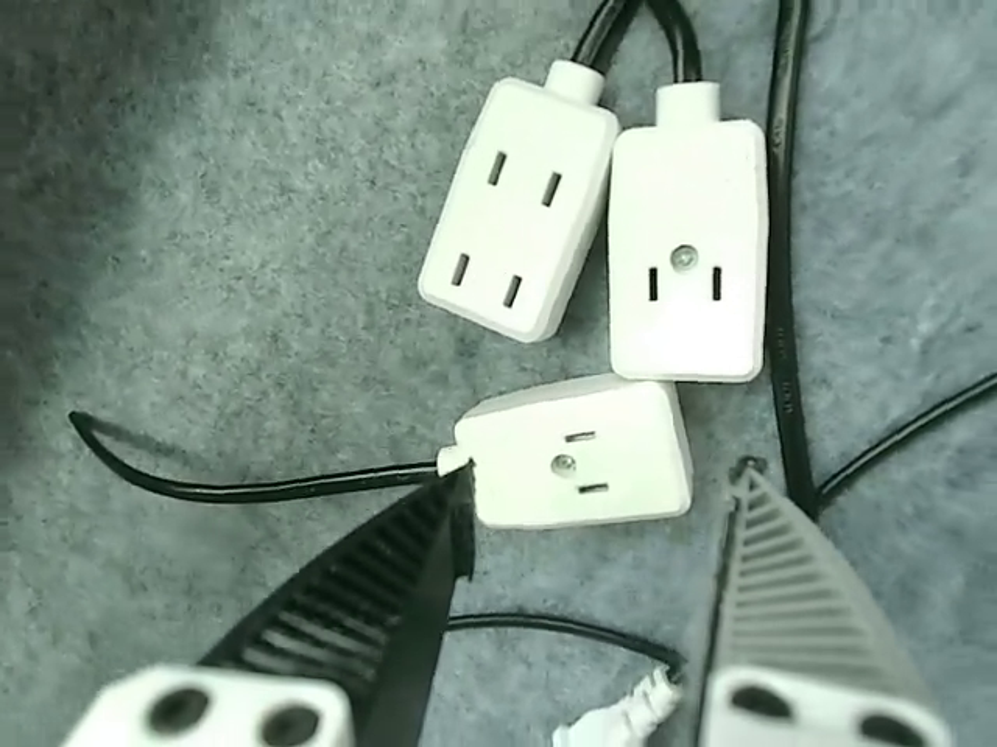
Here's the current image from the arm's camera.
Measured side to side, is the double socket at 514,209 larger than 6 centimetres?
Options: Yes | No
No
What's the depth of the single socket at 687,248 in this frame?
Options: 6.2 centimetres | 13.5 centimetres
13.5 centimetres
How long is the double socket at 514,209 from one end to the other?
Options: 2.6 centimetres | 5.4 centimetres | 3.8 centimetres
5.4 centimetres
